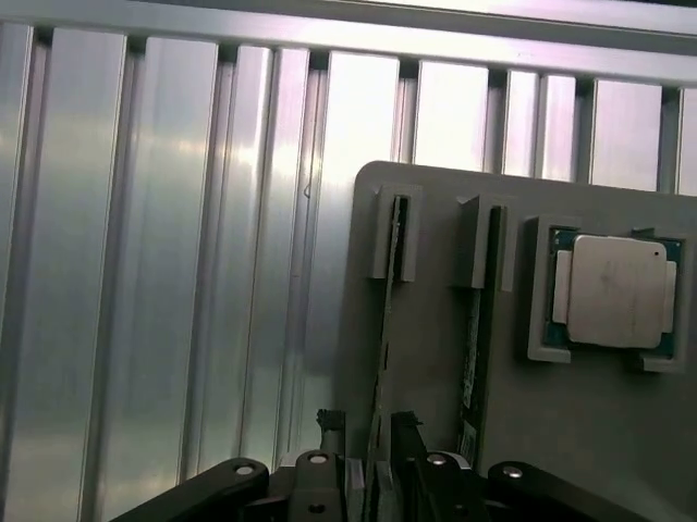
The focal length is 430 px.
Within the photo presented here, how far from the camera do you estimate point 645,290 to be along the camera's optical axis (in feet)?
0.547

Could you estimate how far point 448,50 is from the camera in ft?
0.616

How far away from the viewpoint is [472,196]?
181mm

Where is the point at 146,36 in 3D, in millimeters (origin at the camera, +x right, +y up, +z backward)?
(-87, 99, -183)

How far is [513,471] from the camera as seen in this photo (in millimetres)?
99

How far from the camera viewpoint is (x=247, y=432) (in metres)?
0.178

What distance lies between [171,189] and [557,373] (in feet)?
0.587

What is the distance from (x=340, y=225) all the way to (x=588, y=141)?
0.386 ft

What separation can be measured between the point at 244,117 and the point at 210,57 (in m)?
0.030

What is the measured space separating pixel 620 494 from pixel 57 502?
0.764 ft

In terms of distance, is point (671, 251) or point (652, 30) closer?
point (671, 251)

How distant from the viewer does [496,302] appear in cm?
15.2

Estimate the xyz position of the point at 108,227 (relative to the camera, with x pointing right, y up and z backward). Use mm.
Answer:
(-100, 16, -178)

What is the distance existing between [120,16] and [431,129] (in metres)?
0.143

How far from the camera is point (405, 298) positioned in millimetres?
177

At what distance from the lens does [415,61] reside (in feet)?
0.620

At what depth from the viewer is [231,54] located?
7.32 inches

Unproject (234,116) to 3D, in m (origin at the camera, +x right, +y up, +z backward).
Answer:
(-0.048, 0.064, -0.183)

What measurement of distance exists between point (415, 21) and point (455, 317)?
0.131m
